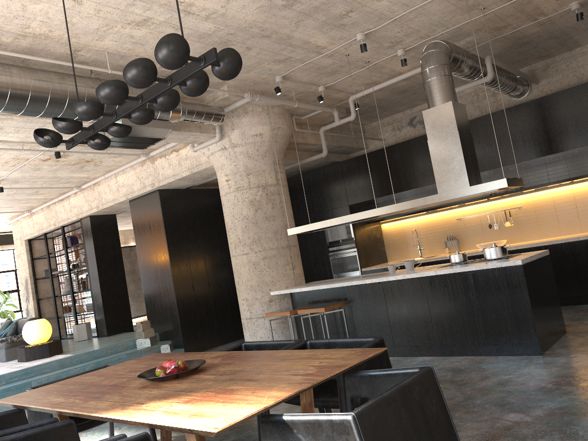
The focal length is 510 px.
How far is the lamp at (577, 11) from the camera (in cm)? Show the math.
Endpoints: (574, 2), (580, 21)
Real size ≈ 23.9 cm
Apparent size = √((580 - 574)² + (21 - 2)²) = 20 px
Distance = focal length × real size / apparent size = 510 × 23.9 / 20 = 609.5 cm
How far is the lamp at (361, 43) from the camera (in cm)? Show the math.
Endpoints: (360, 32), (363, 53)
Real size ≈ 24.1 cm
Apparent size = √((363 - 360)² + (53 - 32)²) = 21 px
Distance = focal length × real size / apparent size = 510 × 24.1 / 21 = 585.3 cm
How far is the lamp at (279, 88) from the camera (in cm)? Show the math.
Endpoints: (279, 75), (277, 95)
Real size ≈ 27.0 cm
Apparent size = √((279 - 277)² + (95 - 75)²) = 20 px
Distance = focal length × real size / apparent size = 510 × 27.0 / 20 = 688.5 cm
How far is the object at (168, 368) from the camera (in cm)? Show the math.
Endpoints: (157, 368), (179, 368)
Real size ≈ 13.9 cm
Apparent size = 179 - 157 = 22 px
Distance = focal length × real size / apparent size = 510 × 13.9 / 22 = 322.2 cm
